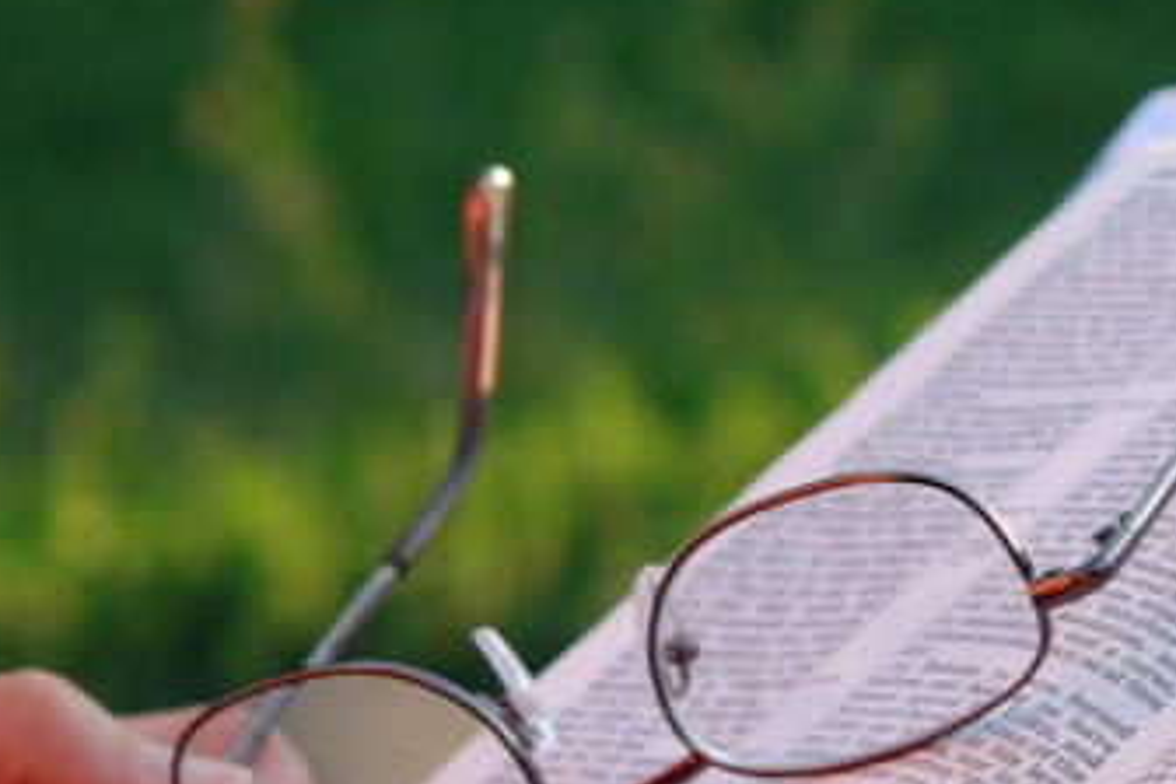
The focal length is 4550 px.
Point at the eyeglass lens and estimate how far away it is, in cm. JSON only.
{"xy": [841, 628], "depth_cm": 58.6}
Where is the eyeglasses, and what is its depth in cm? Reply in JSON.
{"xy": [715, 614], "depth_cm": 60.5}
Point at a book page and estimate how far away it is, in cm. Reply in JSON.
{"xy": [1055, 470], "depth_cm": 58.5}
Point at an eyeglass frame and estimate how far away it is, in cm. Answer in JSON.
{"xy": [705, 757], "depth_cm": 55.8}
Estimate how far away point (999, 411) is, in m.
0.608
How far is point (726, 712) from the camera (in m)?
0.581
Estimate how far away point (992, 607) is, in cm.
56.8
